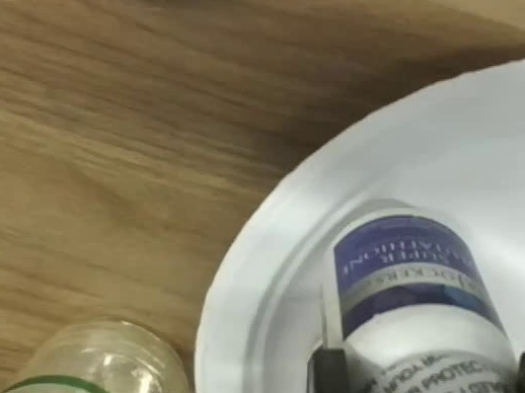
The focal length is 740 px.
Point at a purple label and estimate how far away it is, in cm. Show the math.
Pixel: (403, 259)
Endpoints: (337, 277), (476, 269)
Span in the image = √((476 - 337)² + (277 - 269)²) = 139 px
Real span ≈ 3.7 cm
Depth = focal length × real span / span in the image = 740 × 3.7 / 139 = 19.7 cm
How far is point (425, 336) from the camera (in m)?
0.165
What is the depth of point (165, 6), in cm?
20.3
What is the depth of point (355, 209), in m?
0.215
